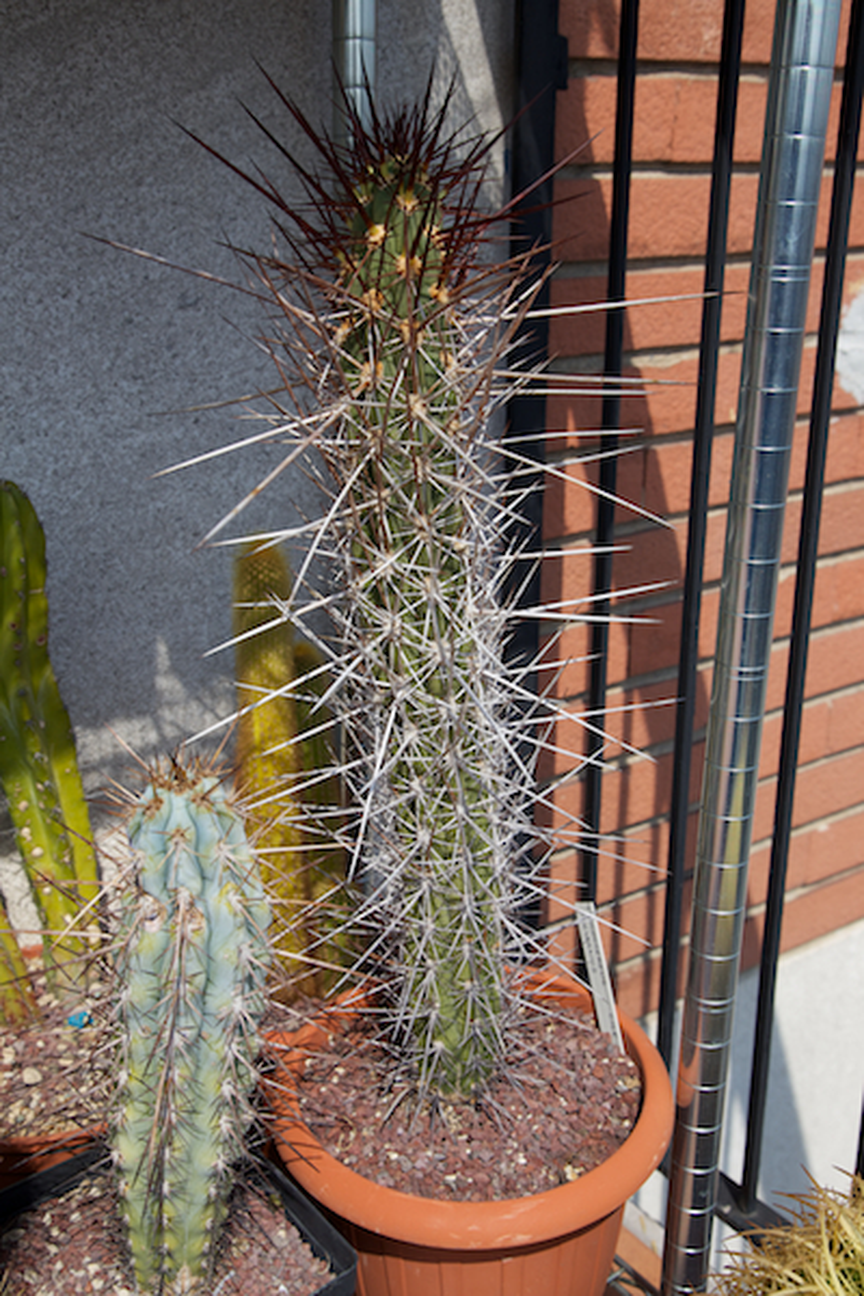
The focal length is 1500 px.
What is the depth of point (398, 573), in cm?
87.5
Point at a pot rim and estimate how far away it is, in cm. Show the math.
Position in the image: (487, 1212)
Opposite edges: (305, 1186), (668, 1139)
Apparent size = √((668 − 305)² + (1186 − 1139)²) = 366 px
Physical size ≈ 22.5 cm
Depth = focal length × physical size / apparent size = 1500 × 22.5 / 366 = 92.2 cm
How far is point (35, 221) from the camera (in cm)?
104.9
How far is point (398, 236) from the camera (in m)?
0.842
